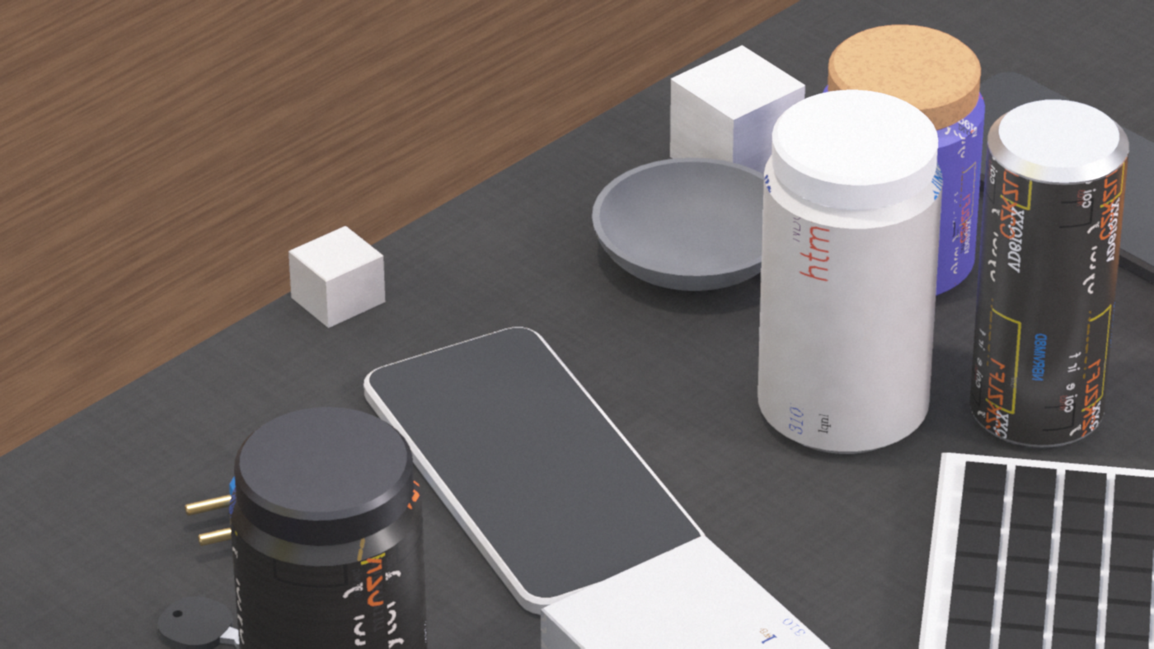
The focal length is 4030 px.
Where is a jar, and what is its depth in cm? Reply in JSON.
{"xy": [327, 534], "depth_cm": 136.6}
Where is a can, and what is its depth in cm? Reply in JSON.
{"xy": [1048, 273], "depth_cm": 152.1}
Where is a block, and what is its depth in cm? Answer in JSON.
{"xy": [730, 109], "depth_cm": 169.6}
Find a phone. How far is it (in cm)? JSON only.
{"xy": [528, 464], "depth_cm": 155.8}
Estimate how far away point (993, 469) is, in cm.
154.1
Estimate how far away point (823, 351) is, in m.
1.540
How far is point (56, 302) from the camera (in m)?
3.041
